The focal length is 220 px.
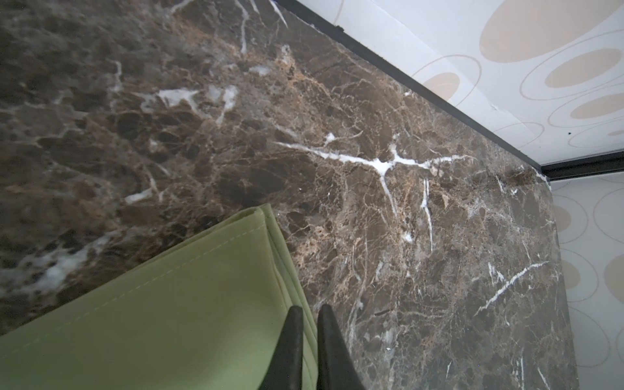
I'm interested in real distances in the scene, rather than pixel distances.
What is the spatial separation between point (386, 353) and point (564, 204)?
23.56 inches

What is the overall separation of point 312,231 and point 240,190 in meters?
0.055

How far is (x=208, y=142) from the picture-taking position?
0.417ft

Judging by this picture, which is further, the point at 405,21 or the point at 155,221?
the point at 405,21

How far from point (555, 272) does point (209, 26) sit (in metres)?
0.621

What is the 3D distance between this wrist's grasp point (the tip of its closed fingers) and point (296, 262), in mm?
53

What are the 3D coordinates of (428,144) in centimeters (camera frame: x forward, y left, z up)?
(24.3, -13.2, 5.3)

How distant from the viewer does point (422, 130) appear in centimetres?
24.0

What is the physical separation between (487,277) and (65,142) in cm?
39.1

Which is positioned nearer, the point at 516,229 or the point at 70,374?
the point at 70,374

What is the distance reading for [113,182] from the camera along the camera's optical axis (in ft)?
0.340

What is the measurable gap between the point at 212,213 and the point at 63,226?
0.059 meters

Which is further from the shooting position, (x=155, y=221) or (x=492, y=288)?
(x=492, y=288)

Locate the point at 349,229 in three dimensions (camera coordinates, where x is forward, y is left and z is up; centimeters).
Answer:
(17.2, -3.2, -2.5)

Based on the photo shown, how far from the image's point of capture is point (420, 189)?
22.5 centimetres

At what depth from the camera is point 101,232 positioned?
0.326ft

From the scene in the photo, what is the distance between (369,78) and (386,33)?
0.213ft

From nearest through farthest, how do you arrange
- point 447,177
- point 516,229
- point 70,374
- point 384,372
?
1. point 70,374
2. point 384,372
3. point 447,177
4. point 516,229

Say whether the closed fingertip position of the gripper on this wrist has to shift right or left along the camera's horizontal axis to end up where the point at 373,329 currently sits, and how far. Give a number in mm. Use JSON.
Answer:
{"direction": "right", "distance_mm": 51}

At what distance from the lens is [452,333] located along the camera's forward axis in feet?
0.727

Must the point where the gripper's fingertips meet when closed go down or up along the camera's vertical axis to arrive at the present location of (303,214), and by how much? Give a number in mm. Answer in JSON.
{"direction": "up", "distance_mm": 39}

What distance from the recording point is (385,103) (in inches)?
8.42

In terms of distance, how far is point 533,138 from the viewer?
40.0 cm

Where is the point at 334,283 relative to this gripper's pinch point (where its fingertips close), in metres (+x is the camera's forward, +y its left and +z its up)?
(0.065, -0.019, -0.009)

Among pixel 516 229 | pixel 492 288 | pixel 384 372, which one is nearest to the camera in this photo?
pixel 384 372

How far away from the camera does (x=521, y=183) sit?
37.1 cm

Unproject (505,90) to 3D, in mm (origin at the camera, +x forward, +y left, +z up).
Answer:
(299, -269, 135)
